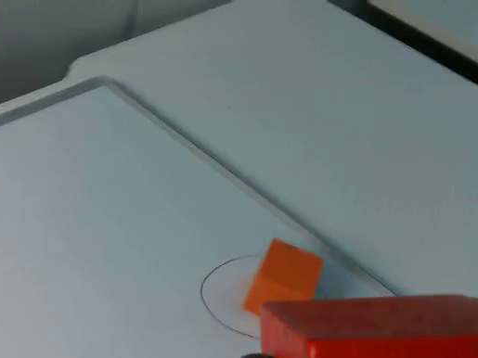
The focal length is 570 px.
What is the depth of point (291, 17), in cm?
94.9
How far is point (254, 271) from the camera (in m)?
0.552
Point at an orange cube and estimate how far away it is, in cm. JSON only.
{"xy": [287, 275], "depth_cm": 48.7}
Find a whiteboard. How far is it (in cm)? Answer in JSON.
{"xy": [58, 232], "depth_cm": 54.5}
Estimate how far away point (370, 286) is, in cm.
57.1
